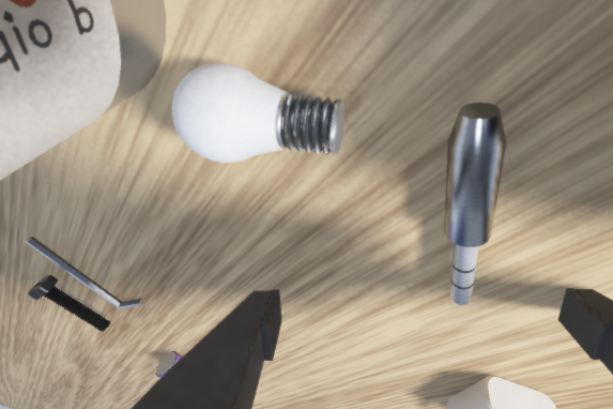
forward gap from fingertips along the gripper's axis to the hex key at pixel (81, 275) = 4.5 centimetres.
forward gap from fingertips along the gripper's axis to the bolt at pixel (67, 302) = 4.9 centimetres.
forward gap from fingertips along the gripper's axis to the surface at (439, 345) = 2.2 centimetres.
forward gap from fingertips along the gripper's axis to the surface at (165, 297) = 4.3 centimetres.
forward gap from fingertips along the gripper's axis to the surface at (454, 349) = 2.1 centimetres.
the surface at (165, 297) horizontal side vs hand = Left.
